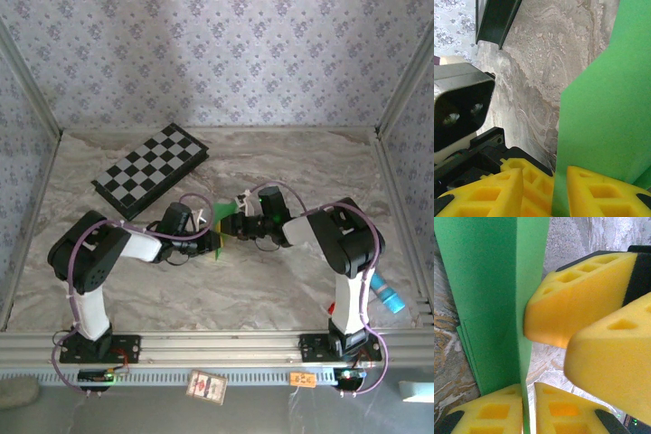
How far does the creased paper plane located at (491, 298) sit to either side of the jaws in cm? Use signs: + is right. Answer: -1.5
